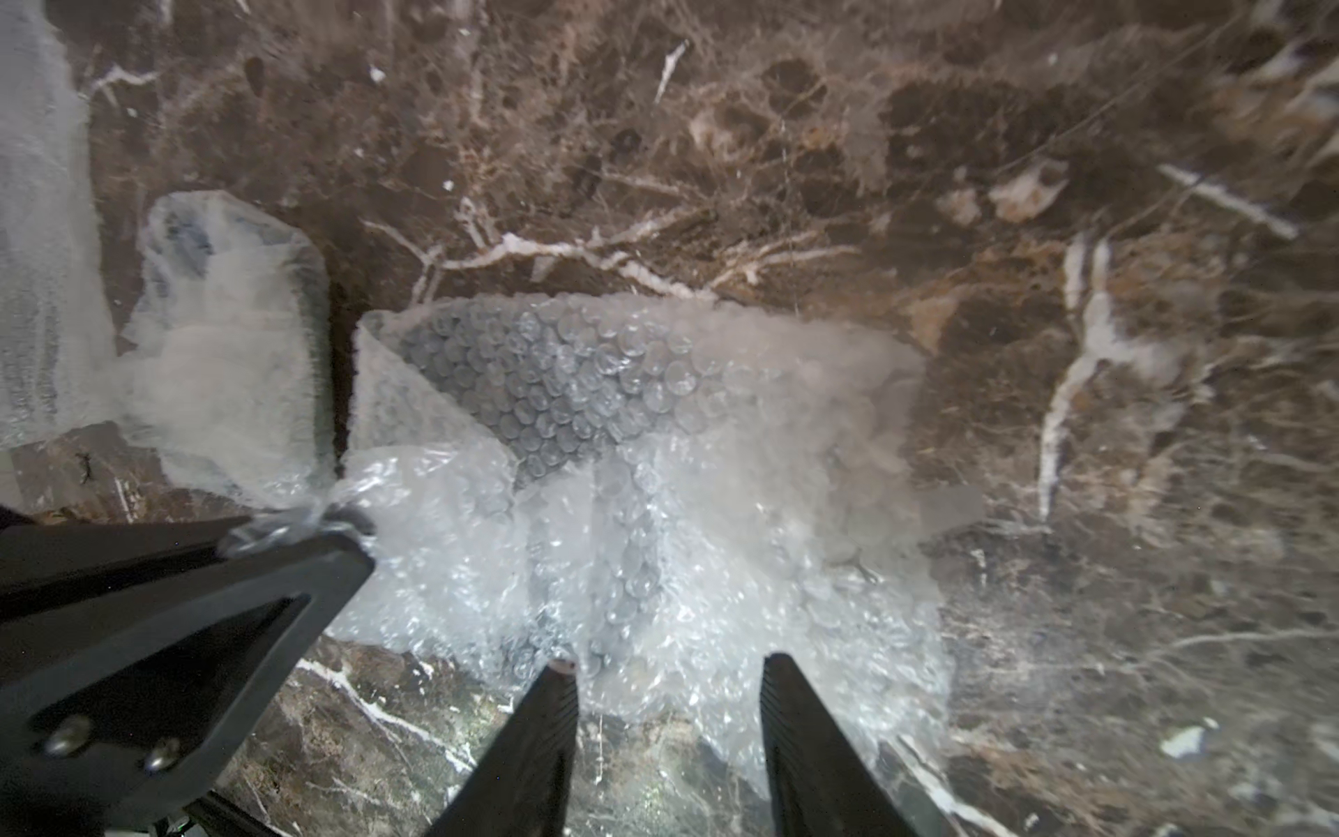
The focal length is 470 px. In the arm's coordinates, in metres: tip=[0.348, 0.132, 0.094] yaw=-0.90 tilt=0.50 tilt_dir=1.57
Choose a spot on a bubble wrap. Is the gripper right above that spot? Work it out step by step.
Bubble wrap: at (537, 378)
Going straight down, the gripper lands at: (757, 532)
Offset right in the picture: about -0.075 m
Offset up in the picture: about 0.049 m
Picture right, in the arm's axes = (cos(yaw), sin(yaw)) = (cos(-0.90), sin(-0.90)) = (0.622, -0.783)
Picture up, in the arm's axes = (-sin(yaw), cos(yaw)) = (0.783, 0.622)
Move = offset right * picture right + offset up * picture up = -0.075 * (0.622, -0.783) + 0.049 * (0.783, 0.622) = (-0.008, 0.089) m
Target = tip + move = (0.348, 0.132) + (-0.008, 0.089) = (0.340, 0.221) m
Length of the move = sqrt((-0.008)^2 + 0.089^2) = 0.089 m
Lined up (within 0.02 m)? 0.089 >= 0.02, so no
